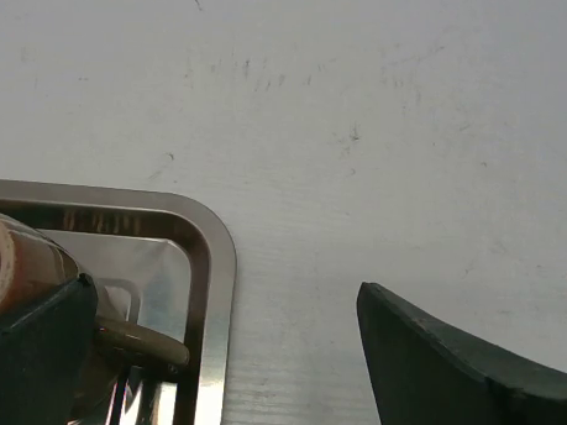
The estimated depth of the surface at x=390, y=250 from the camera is 0.229 m.
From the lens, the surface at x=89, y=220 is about 0.216 m away.
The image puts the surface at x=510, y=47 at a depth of 0.302 m.
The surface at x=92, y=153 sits 0.240 m from the camera.
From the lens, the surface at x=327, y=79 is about 0.277 m away.
